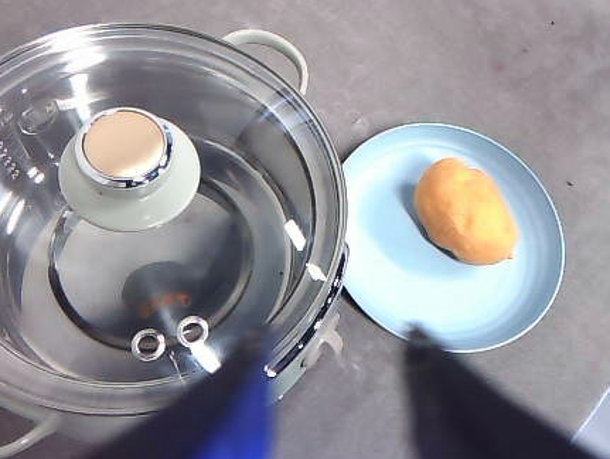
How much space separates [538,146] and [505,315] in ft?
0.566

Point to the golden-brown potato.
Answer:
(464,210)

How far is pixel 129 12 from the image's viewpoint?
1.915 ft

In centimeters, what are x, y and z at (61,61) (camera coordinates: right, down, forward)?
(-15.0, -10.4, 40.4)

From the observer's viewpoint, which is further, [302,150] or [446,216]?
[446,216]

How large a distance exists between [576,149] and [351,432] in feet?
1.098

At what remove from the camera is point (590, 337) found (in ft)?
1.706

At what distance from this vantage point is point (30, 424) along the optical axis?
457 mm

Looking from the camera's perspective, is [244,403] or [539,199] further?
[539,199]

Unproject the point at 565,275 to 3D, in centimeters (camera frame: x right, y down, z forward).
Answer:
(22.2, 3.9, 53.9)

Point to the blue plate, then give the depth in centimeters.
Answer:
(498, 299), 51.8 centimeters

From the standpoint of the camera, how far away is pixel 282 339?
0.363m

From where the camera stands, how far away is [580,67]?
627mm

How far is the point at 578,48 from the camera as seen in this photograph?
25.02 inches

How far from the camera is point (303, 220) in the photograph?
1.387 feet

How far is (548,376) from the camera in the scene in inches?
19.83

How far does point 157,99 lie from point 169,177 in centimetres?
12.6

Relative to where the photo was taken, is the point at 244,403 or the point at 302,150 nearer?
the point at 244,403
